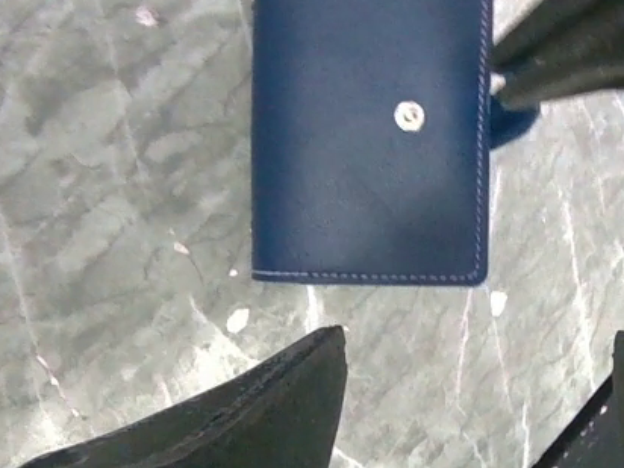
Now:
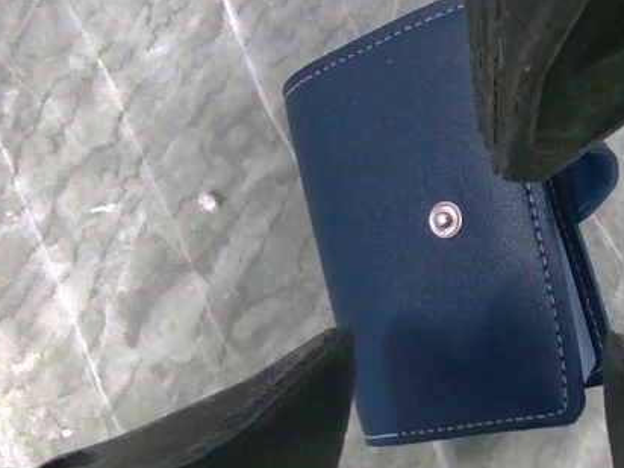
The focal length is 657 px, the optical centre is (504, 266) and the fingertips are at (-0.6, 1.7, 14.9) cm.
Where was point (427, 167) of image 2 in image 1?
[403, 70]
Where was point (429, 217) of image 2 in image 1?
[396, 109]
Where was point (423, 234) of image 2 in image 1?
[388, 120]
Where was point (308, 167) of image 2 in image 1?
[275, 26]
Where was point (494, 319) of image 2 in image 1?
[436, 198]
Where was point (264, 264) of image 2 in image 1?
[191, 96]
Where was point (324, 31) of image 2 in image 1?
out of view
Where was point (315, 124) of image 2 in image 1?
out of view
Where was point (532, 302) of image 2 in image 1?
[469, 192]
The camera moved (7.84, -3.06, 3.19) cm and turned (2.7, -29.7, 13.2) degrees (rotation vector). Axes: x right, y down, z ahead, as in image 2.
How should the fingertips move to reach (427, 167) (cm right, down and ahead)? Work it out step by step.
Match in image 1: (403, 70)
Lens distortion: small
With the camera's turn undone = (403, 70) rotated by (-2.7, 29.7, -13.2) degrees = (710, 85)
Parallax in x = 710 - 427 = 283 px
Pixels from centre = 710 - 504 = 206 px
Depth = (focal length * move right - pixels from centre * move ahead) / parallax = (657 * 7.84 - 206 * 3.19) / 283 = (5150.88 - 657.14) / 283 = 4493.74 / 283 = 15.9 cm
Right of the camera = (x - centre x) * depth / focal length = (427 - 504) * 15.9 / 657 = -1.9 cm
Down from the camera = (y - centre y) * depth / focal length = (167 - 266) * 15.9 / 657 = -2.4 cm
Offset = (right, down, depth) - fingertips = (-1.9, -2.4, 15.9) - (-0.6, 1.7, 14.9) = (-1.3, -4.1, 1.0) cm
If I closed now, would that point be between the fingertips? no
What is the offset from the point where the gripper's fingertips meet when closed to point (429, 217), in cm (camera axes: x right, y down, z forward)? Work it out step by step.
Match in image 1: (396, 109)
Lens distortion: small
With the camera's turn undone = (396, 109) rotated by (-2.7, 29.7, -13.2) degrees = (712, 125)
Parallax in x = 712 - 429 = 283 px
Pixels from centre = 712 - 504 = 208 px
Depth = (focal length * move right - pixels from centre * move ahead) / parallax = (657 * 7.84 - 208 * 3.19) / 283 = (5150.88 - 663.52) / 283 = 4487.36 / 283 = 15.9 cm
Right of the camera = (x - centre x) * depth / focal length = (429 - 504) * 15.9 / 657 = -1.8 cm
Down from the camera = (y - centre y) * depth / focal length = (217 - 266) * 15.9 / 657 = -1.2 cm
Offset = (right, down, depth) - fingertips = (-1.8, -1.2, 15.9) - (-0.6, 1.7, 14.9) = (-1.2, -2.9, 1.0) cm
If I closed now, would that point be between the fingertips? no
